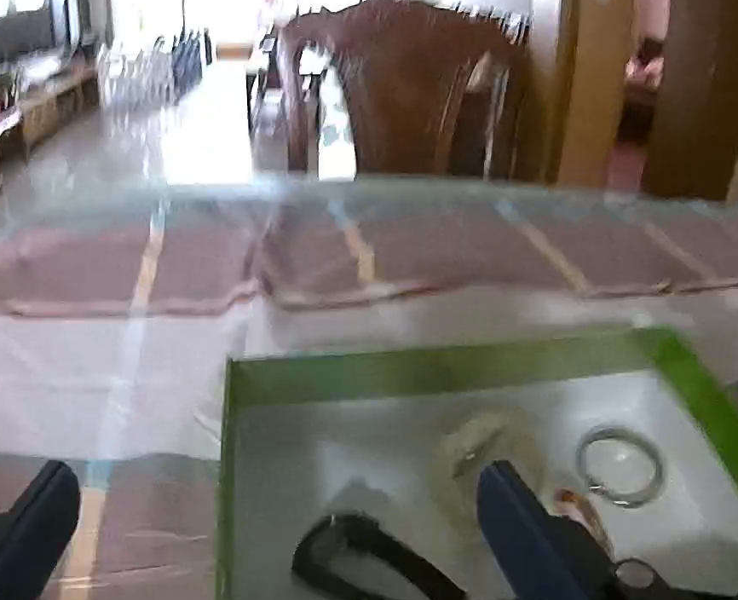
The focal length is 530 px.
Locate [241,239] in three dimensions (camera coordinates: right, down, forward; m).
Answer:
(-0.120, -0.058, 0.488)

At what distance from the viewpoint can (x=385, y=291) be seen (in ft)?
1.422

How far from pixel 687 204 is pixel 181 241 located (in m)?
0.726

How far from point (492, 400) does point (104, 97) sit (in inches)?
190.92

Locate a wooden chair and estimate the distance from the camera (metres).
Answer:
[404,93], 0.893 metres

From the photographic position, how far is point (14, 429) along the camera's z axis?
0.270m

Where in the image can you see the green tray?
(735, 443)

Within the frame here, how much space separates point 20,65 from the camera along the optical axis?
3.239m

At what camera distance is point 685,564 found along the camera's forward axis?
0.230 meters

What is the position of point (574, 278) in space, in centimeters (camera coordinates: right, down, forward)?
(20.0, -2.2, 47.9)

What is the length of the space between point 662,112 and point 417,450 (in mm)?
3463

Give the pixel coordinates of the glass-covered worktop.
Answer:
(123, 393)

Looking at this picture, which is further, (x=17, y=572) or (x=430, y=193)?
(x=430, y=193)

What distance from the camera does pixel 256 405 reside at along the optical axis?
25.8cm

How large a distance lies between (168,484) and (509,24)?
2819 millimetres

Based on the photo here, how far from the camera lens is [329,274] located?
45.0 cm

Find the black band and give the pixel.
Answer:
[361,572]

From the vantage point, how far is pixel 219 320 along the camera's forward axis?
38.2 cm

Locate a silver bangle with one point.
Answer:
(621,464)

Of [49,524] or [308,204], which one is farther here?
[308,204]

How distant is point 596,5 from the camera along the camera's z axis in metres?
1.780

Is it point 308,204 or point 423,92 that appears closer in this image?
point 308,204
